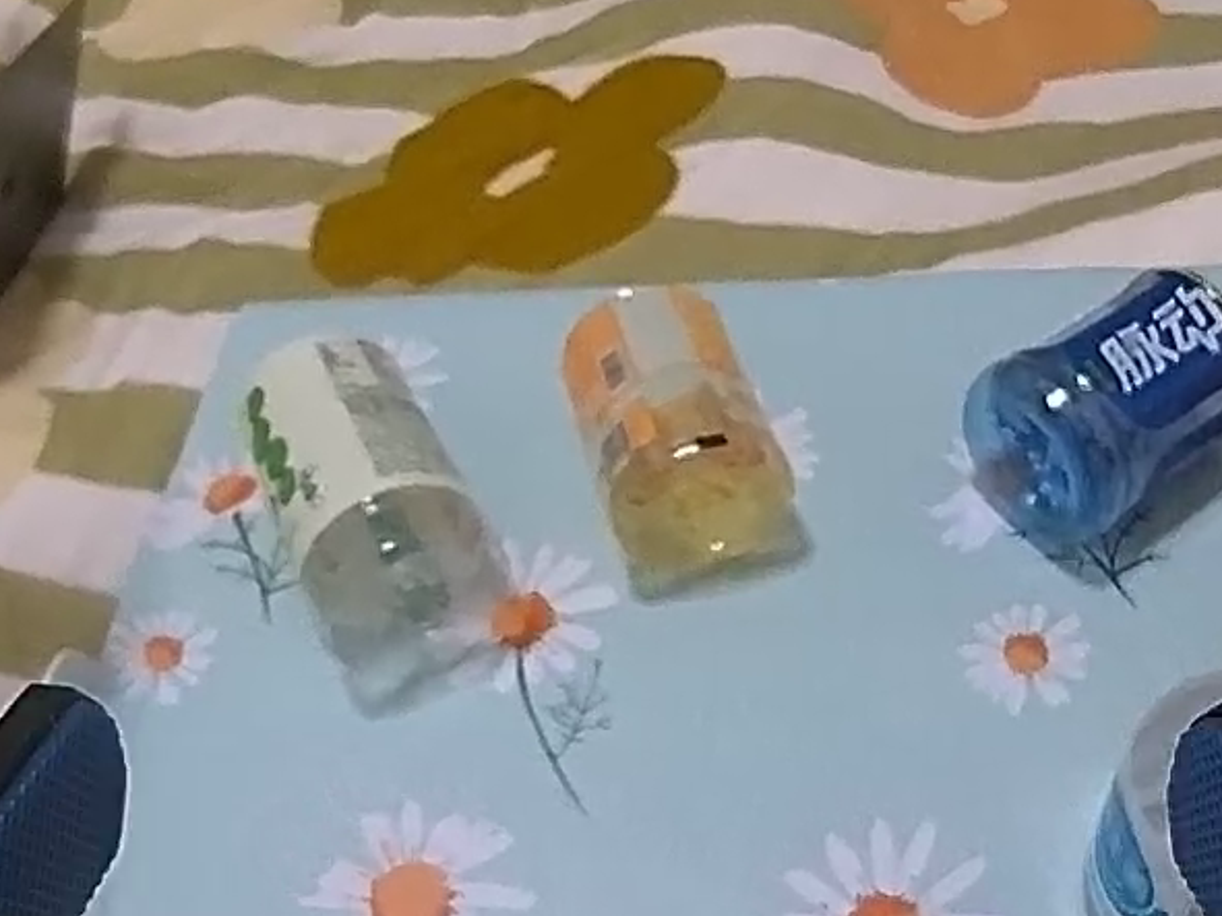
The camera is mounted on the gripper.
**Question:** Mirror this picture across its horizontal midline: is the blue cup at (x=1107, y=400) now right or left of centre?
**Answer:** right

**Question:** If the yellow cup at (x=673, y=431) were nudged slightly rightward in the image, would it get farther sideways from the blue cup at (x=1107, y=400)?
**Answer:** no

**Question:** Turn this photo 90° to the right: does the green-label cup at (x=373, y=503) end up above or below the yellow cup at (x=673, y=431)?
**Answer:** above

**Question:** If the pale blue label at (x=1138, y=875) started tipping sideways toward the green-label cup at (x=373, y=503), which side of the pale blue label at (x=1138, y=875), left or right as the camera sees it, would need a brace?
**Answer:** left

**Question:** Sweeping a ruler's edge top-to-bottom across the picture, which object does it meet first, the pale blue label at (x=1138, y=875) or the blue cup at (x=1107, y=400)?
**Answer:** the blue cup

